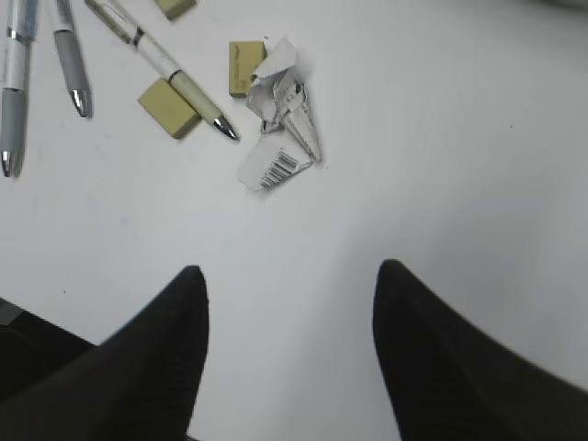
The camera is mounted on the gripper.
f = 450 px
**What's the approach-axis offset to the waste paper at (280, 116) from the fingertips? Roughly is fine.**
About 0.16 m, forward only.

